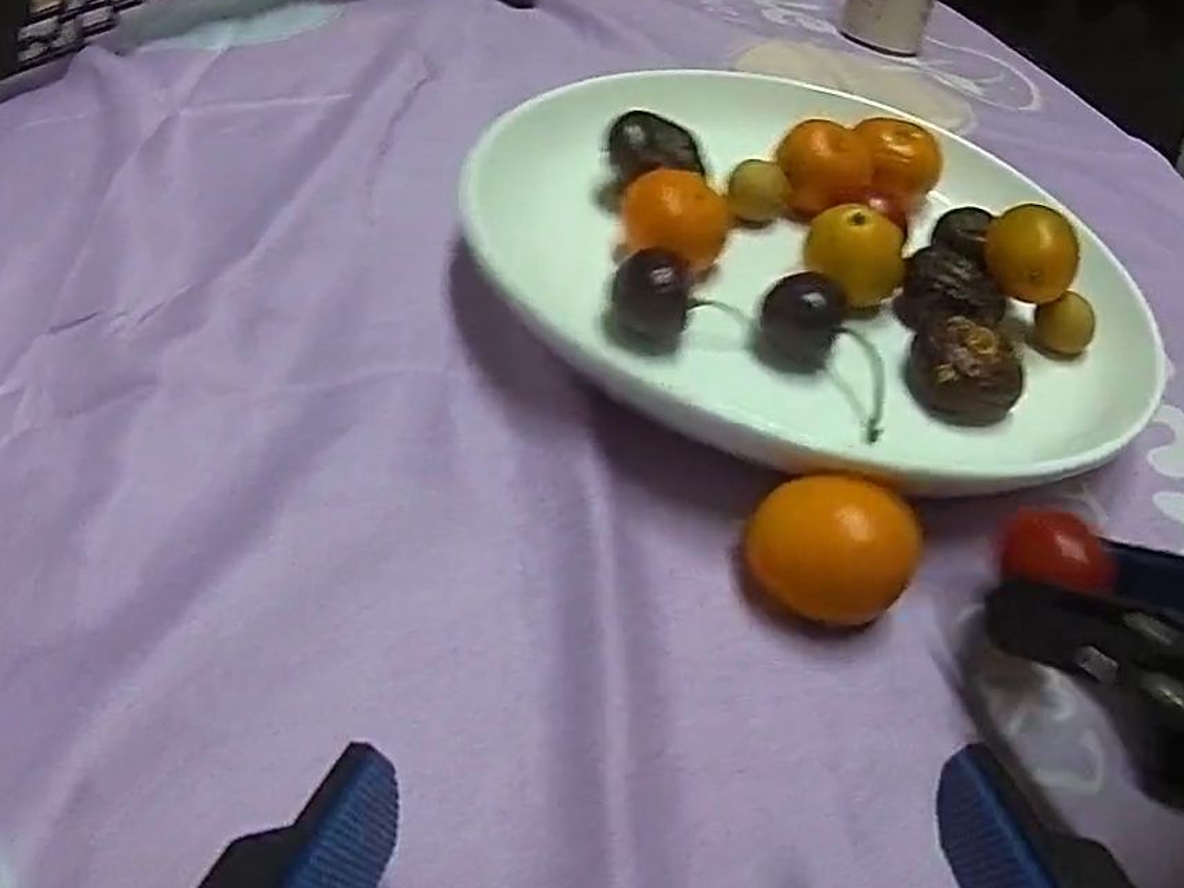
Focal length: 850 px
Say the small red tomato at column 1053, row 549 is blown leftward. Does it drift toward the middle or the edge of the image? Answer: The middle.
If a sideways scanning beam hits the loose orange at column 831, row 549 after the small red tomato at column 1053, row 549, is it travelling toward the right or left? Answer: Left.
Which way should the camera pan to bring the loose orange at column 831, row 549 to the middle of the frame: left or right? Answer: Right.
